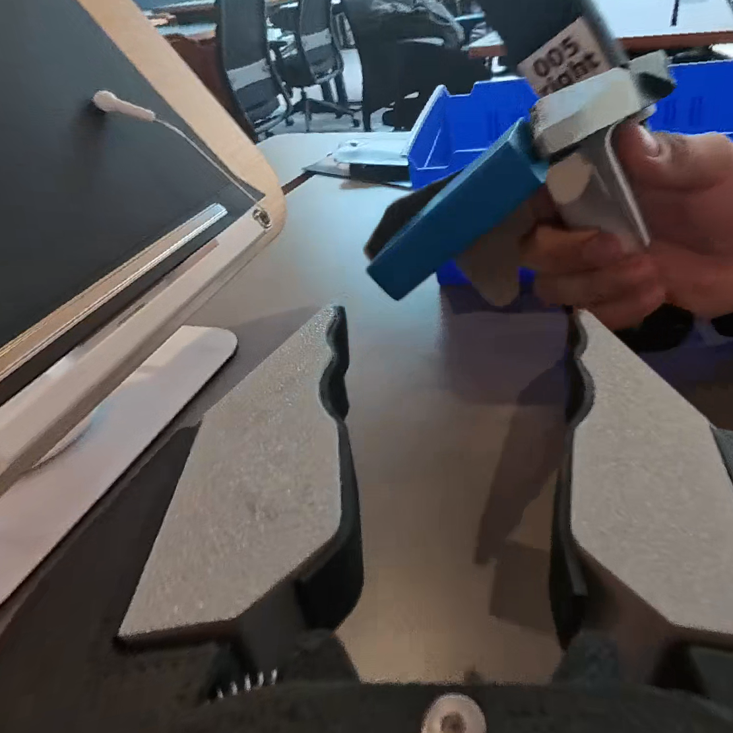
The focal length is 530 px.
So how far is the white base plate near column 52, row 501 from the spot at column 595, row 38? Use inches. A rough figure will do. around 14 inches
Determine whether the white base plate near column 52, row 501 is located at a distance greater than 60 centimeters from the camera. no
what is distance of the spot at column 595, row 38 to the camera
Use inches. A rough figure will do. around 9 inches
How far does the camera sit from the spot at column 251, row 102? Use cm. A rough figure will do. around 273 centimeters
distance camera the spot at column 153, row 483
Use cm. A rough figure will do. around 9 centimeters
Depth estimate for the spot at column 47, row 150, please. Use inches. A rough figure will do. around 10 inches
